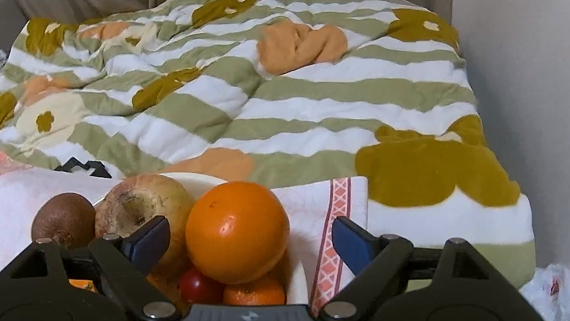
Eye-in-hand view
Prompt: Which edge of the image, right or left, should be trimmed inward to remove the small red fruit seen at 197,287 while keeping the brown kiwi?
Response: Right

Prompt: Seen from the reverse side of a transparent slide of this photo, which side of the brown kiwi is the large orange seen at 238,226 on: left or right?
Response: Left

Prompt: Scanning the photo bottom row first and moving up, which gets encountered later, the brown kiwi or the small red fruit seen at 197,287?
Response: The brown kiwi

Prompt: Which side edge of the frame is the small red fruit seen at 197,287 farthest from: left or right?
Response: Right

Prompt: If the screen darkens row by row starting at the bottom, which of the brown kiwi or the small red fruit seen at 197,287 goes dark first?
Response: The small red fruit

